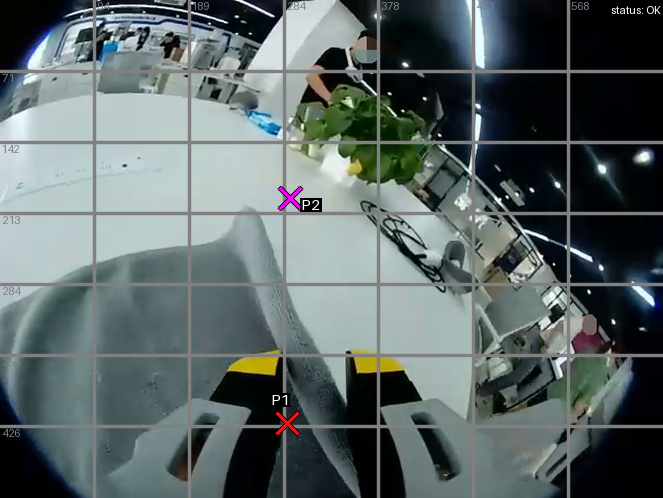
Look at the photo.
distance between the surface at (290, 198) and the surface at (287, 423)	33.6 centimeters
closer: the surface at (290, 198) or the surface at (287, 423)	The surface at (287, 423)
